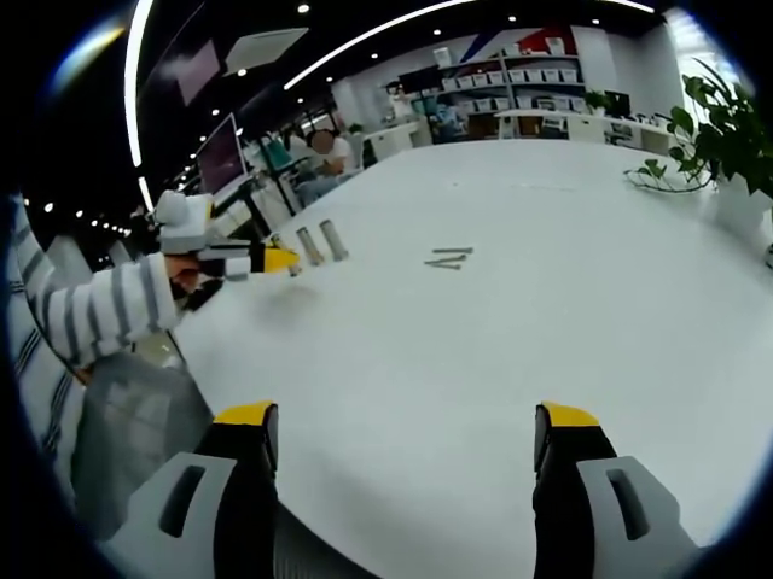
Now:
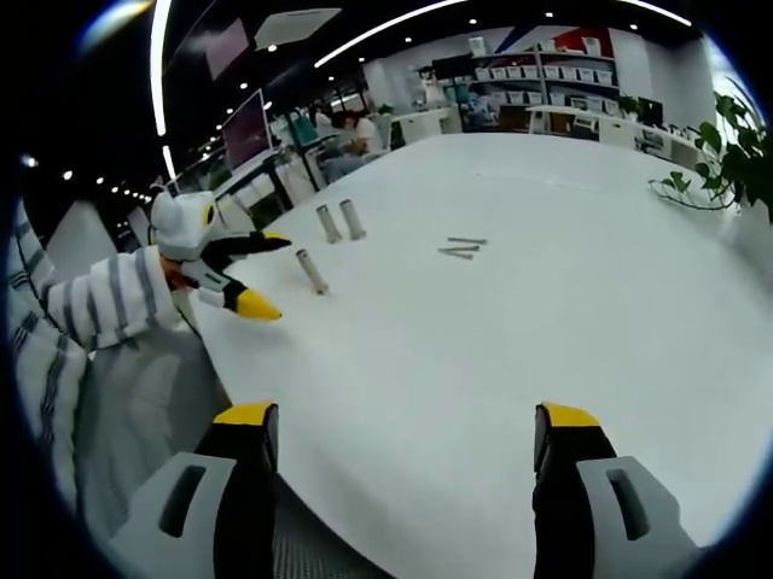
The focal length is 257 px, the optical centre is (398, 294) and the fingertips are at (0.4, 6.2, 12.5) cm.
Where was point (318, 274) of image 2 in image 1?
[302, 297]
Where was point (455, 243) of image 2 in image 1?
[441, 254]
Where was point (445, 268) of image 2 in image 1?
[432, 280]
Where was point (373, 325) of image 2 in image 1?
[366, 343]
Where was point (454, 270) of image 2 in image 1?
[442, 282]
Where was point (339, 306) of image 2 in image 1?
[328, 326]
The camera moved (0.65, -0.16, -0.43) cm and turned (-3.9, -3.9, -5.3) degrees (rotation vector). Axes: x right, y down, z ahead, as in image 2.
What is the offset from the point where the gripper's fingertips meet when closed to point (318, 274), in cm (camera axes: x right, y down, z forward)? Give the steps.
In image 1: (302, 297)
Lens distortion: small
With the camera's turn undone = (302, 297) rotated by (3.9, 3.9, 5.3) degrees = (322, 272)
Parallax in x = 322 − 318 = 4 px, too small to triangulate
Depth by eye ≈ 30.3 cm
Right of the camera ≈ -9.8 cm
Down from the camera ≈ -2.5 cm
Offset = (right, down, depth) − fingertips = (-9.8, -2.5, 30.3) − (0.4, 6.2, 12.5) = (-10.2, -8.7, 17.8) cm
Between the fingers? no
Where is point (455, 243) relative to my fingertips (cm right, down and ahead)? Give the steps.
In image 1: (441, 254)
Lens distortion: small
With the camera's turn undone = (441, 254) rotated by (3.9, 3.9, 5.3) degrees = (464, 240)
Parallax in x = 464 − 455 = 9 px, too small to triangulate
Depth by eye ≈ 32.0 cm
Right of the camera ≈ 7.4 cm
Down from the camera ≈ -6.7 cm
Offset = (right, down, depth) − fingertips = (7.4, -6.7, 32.0) − (0.4, 6.2, 12.5) = (7.0, -12.9, 19.5) cm
Between the fingers? no
